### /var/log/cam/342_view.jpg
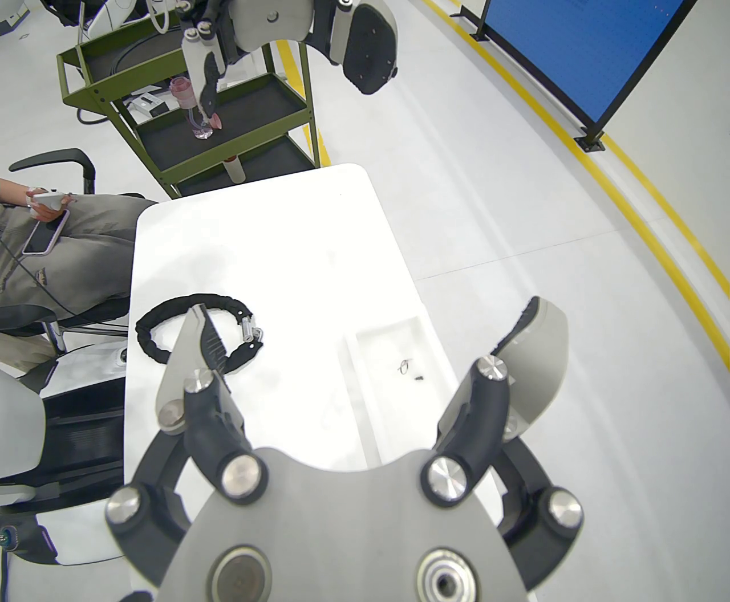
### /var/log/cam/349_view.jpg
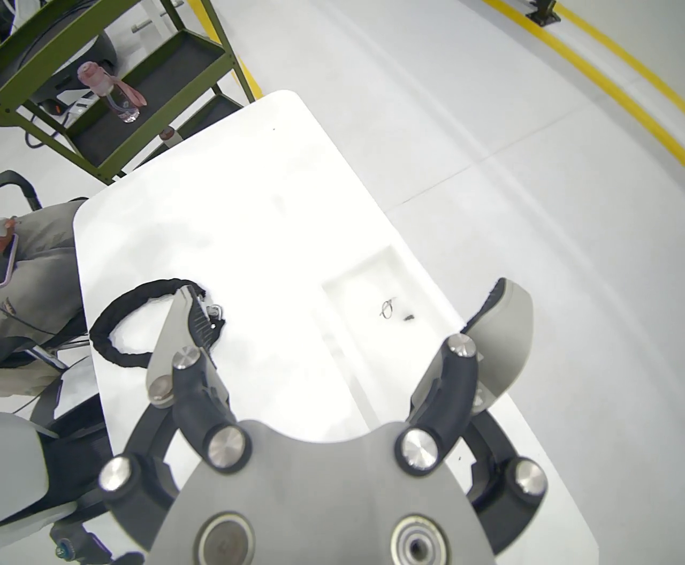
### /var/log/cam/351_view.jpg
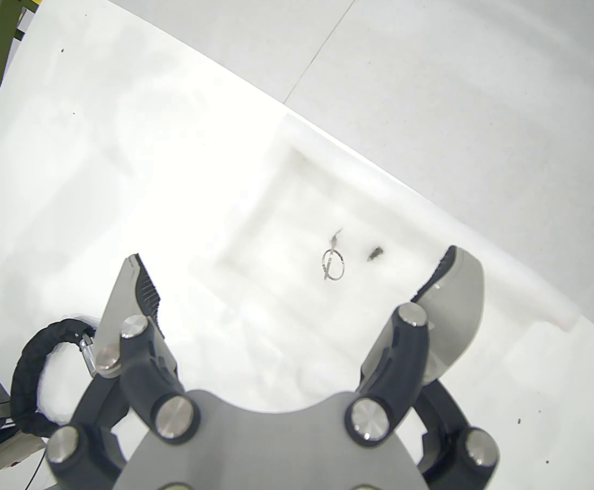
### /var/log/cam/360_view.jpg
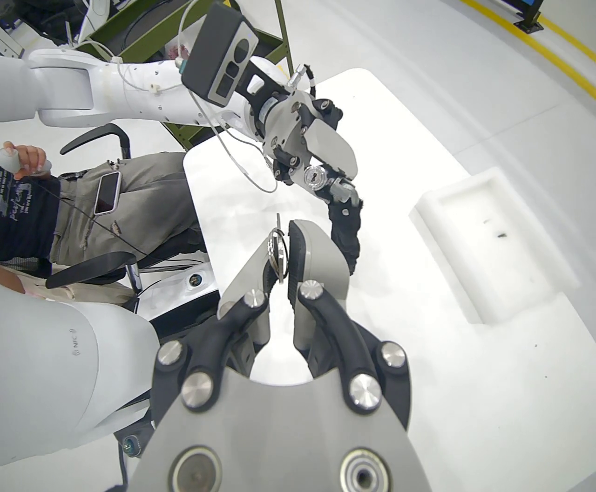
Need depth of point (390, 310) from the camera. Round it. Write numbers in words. Forty-one centimetres.
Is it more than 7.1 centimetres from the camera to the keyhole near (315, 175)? Yes.
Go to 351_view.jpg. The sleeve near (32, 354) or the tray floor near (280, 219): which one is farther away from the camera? The sleeve.
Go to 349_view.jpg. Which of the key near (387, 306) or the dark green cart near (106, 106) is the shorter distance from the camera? The key.
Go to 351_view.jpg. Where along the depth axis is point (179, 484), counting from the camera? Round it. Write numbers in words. Five centimetres.
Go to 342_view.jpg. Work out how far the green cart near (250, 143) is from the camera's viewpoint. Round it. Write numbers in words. One hundred three centimetres.
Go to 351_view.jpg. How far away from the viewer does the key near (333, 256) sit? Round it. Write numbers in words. Twenty-three centimetres.
